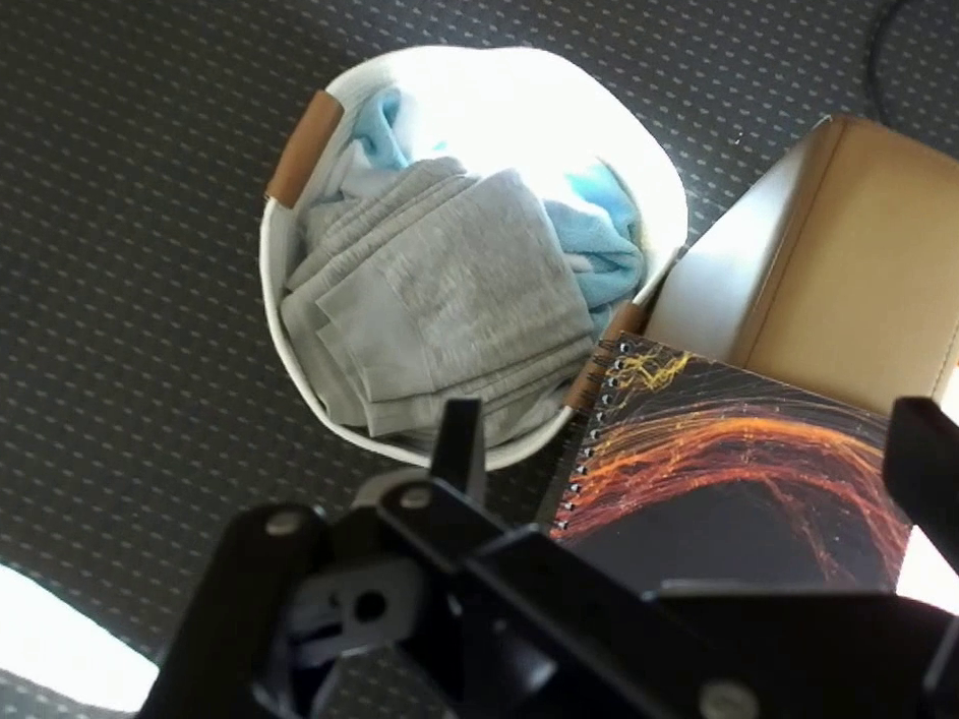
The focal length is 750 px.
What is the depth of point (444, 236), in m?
0.706
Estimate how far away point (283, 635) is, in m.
0.087
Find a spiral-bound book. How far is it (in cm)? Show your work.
Pixel: (720, 488)
Opposite edges: (579, 444), (905, 549)
Size in the image = √((905 - 579)² + (549 - 444)²) = 342 px
Actual size ≈ 15.0 cm
Depth = focal length × actual size / size in the image = 750 × 15.0 / 342 = 32.9 cm
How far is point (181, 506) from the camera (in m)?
0.970
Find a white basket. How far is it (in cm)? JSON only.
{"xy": [521, 76], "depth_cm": 75.0}
